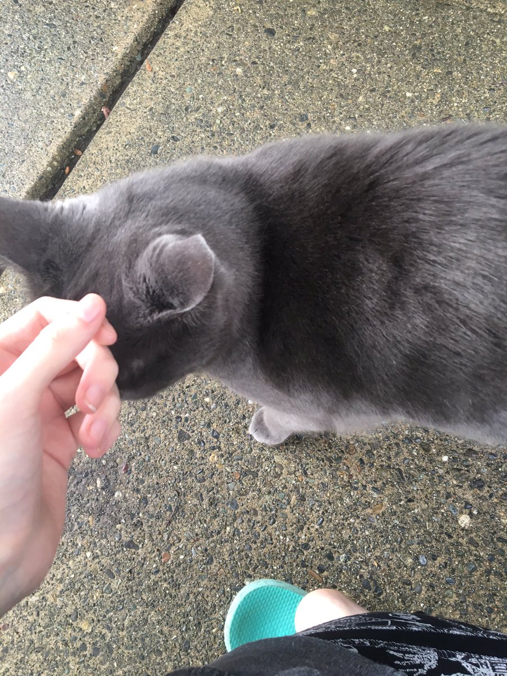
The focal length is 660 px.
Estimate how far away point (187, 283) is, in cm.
42.1
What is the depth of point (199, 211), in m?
0.52
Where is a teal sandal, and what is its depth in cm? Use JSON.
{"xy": [261, 612], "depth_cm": 64.0}
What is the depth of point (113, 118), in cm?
82.2
